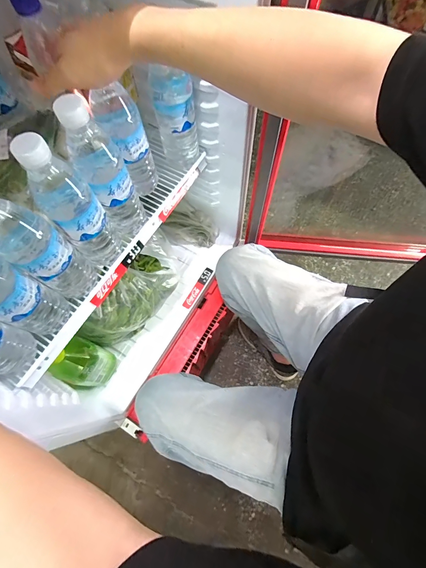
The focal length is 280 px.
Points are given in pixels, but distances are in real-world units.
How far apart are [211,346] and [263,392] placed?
39.7cm

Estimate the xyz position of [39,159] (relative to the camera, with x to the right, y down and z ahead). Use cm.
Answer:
(-17.2, -12.3, 27.6)

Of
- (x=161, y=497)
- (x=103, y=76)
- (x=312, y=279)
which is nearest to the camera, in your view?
(x=103, y=76)

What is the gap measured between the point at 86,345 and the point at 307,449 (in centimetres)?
43.2

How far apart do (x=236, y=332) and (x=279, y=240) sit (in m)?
0.437

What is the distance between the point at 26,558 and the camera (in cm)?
10.9

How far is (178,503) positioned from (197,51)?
110.3cm

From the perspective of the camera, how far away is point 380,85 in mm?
241

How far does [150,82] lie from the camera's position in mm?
389

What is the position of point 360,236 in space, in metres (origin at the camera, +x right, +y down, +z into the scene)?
(0.636, -0.207, 1.202)

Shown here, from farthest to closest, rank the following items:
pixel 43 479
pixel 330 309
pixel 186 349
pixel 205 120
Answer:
pixel 186 349 > pixel 330 309 > pixel 205 120 > pixel 43 479

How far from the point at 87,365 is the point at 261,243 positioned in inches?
20.59

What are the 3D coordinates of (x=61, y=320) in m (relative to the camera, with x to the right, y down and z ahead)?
(-0.228, 0.055, 0.419)

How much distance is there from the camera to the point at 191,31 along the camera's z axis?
0.260 meters

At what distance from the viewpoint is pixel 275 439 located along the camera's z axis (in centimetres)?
46.2

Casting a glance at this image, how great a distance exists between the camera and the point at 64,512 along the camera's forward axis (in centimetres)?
13.1

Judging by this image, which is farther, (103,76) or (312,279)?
(312,279)

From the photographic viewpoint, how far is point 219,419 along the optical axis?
500 mm

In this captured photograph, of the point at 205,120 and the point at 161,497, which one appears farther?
the point at 161,497

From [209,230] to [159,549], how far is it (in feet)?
2.253

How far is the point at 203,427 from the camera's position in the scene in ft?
1.639

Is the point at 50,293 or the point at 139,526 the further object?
the point at 50,293

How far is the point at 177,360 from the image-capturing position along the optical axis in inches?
27.48
